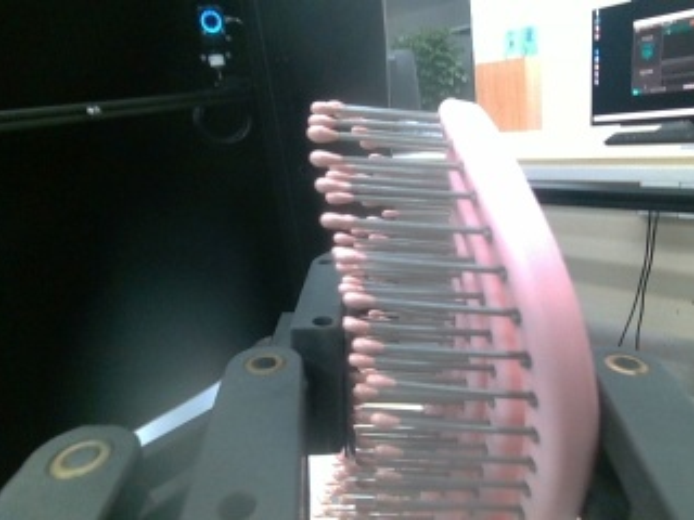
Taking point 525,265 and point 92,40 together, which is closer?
point 525,265

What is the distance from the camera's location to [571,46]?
3548 mm

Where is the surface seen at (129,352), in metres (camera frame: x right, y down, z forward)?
(-0.603, 0.257, 1.344)

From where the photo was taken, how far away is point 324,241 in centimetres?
149.8

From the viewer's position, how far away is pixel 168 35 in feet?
4.264

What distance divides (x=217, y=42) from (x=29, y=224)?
0.707 meters

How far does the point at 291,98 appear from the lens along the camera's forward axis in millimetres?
1373

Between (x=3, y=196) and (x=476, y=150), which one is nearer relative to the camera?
(x=476, y=150)

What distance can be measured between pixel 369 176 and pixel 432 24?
15.504ft

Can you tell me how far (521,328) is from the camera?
6.3 cm

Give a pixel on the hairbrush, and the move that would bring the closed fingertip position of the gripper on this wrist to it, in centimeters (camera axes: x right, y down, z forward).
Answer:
[506,315], offset (0.7, 0.2, -4.6)

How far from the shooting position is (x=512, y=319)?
0.066 metres

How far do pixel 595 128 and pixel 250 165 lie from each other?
120.7 cm

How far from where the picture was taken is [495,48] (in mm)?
3960

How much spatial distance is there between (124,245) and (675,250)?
4.704 feet

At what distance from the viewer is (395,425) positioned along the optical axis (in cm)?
7.8

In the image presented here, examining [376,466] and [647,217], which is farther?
[647,217]

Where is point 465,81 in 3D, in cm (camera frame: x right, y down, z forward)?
(108.5, -163.3, 422.9)
